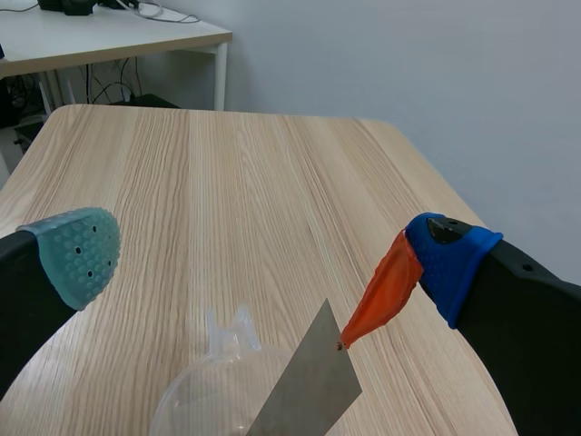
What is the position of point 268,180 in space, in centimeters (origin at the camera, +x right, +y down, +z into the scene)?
(-3.8, -4.9, 48.4)

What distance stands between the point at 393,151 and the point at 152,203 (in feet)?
1.32

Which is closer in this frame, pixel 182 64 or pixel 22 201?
pixel 22 201

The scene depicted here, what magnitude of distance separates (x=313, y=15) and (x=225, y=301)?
812 mm

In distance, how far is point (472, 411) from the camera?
28.4 cm

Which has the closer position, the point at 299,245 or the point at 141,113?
the point at 299,245

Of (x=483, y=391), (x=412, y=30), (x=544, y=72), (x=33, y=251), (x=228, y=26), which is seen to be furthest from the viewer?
(x=228, y=26)

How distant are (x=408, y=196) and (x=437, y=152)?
422mm

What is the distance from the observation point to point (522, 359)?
7.5 centimetres

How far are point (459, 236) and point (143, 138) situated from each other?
0.51 m

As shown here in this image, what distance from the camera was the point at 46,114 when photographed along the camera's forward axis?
34.88 inches

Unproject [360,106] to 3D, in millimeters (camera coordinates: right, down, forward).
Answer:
(168, -285, 925)

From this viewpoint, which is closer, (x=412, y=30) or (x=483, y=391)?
(x=483, y=391)

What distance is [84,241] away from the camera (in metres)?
0.09

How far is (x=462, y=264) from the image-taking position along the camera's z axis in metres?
0.09

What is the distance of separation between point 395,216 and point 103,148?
40.0 cm

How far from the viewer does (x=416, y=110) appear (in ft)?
2.80

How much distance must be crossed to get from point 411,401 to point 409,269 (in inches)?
9.01

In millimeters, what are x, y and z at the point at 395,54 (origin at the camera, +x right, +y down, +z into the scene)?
(231, -376, 823)

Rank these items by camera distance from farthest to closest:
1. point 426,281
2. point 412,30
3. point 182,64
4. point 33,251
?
point 182,64 → point 412,30 → point 426,281 → point 33,251

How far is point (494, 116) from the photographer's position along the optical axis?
0.77m

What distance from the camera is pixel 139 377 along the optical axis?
0.26 m

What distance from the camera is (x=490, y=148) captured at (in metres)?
0.80
